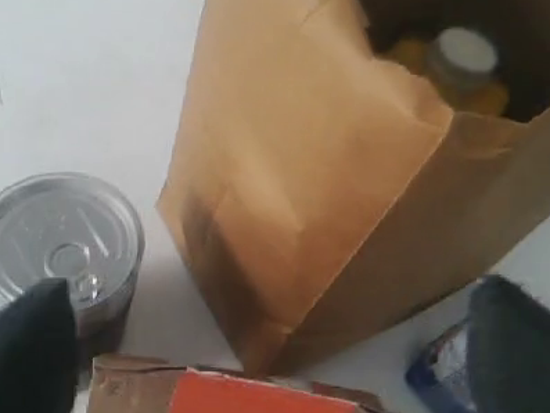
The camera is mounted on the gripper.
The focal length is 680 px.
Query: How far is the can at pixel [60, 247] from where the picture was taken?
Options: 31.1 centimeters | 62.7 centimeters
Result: 31.1 centimeters
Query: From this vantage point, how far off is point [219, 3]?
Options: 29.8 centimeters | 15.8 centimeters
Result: 29.8 centimeters
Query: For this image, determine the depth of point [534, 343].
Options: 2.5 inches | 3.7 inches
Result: 3.7 inches
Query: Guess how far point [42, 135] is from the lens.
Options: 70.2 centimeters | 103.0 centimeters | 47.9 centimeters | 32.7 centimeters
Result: 47.9 centimeters
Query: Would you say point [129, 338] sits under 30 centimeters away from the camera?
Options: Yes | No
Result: No
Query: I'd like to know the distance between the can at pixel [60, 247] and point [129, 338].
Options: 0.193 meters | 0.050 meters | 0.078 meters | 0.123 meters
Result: 0.123 meters
